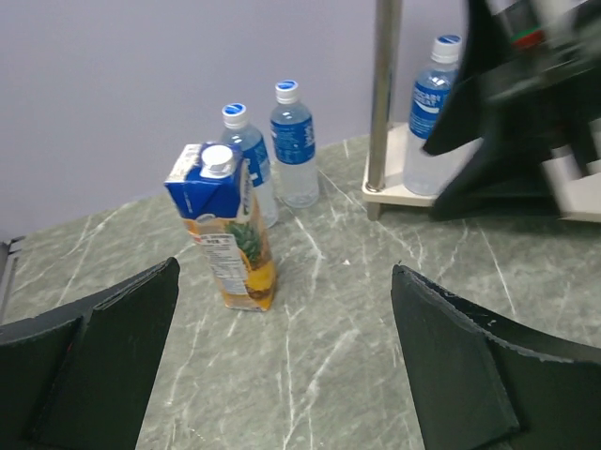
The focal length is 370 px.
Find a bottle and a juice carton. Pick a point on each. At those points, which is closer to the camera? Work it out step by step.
Bottle: pixel (291, 116), depth: about 51.8 cm
Juice carton: pixel (209, 183), depth: about 34.4 cm
Comparison: 34.4 < 51.8
Answer: juice carton
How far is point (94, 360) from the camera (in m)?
0.089
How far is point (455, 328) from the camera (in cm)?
8.9
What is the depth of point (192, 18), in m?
0.532
